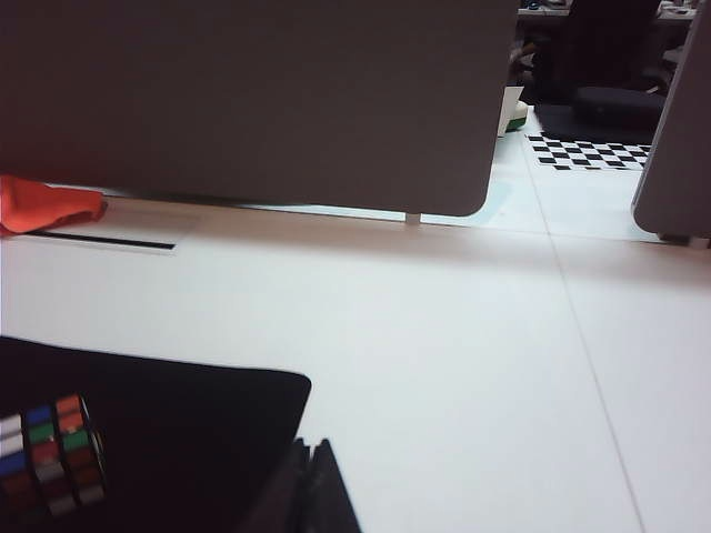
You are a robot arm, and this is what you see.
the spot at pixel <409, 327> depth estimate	557 mm.
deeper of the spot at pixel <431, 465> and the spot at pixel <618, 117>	The spot at pixel <618, 117>.
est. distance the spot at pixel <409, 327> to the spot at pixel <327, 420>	155 mm.
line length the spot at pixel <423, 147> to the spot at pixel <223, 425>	438 mm.
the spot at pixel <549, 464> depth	412 mm.
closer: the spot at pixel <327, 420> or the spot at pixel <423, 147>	The spot at pixel <327, 420>.
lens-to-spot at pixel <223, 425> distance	436 mm.
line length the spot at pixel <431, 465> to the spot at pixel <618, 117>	1012 mm.
